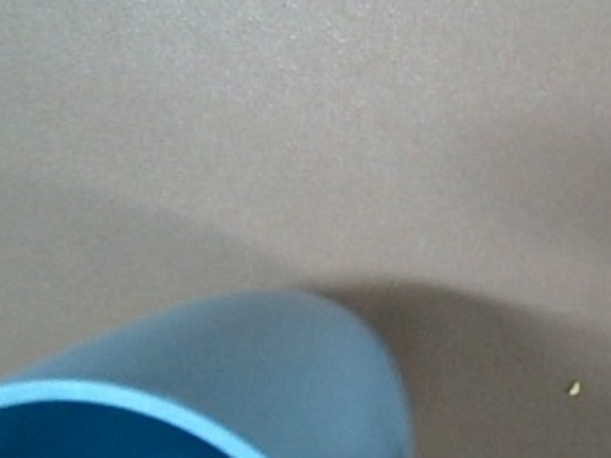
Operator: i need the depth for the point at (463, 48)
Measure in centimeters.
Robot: 21.7 cm
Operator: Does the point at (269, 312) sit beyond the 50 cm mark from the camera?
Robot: No
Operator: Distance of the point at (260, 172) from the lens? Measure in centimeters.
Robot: 23.7 cm
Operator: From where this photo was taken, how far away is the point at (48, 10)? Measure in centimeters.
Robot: 24.8 cm
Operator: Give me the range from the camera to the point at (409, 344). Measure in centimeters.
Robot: 23.2 cm
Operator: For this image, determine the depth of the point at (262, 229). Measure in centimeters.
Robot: 24.0 cm
